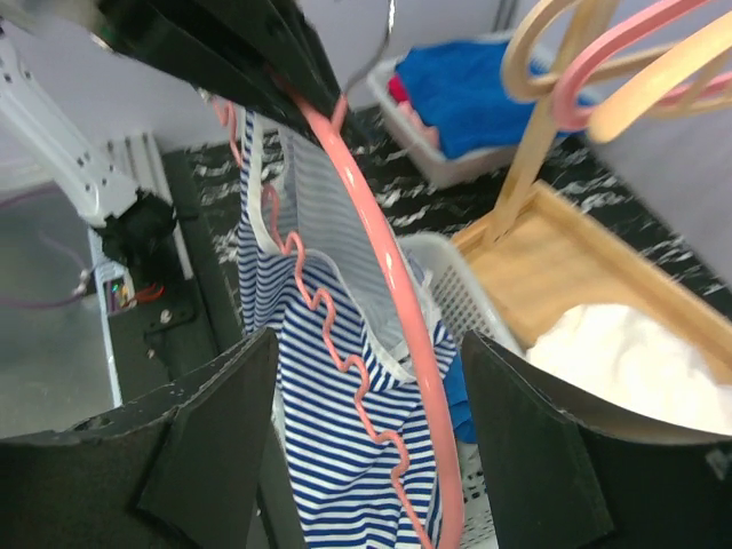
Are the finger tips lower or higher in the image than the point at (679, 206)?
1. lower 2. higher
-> 1.
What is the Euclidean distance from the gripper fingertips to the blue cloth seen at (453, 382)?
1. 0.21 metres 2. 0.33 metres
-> 2.
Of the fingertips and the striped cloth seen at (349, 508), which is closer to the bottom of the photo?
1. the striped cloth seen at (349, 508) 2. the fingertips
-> 1.
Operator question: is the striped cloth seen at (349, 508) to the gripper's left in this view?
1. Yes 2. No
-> 1.
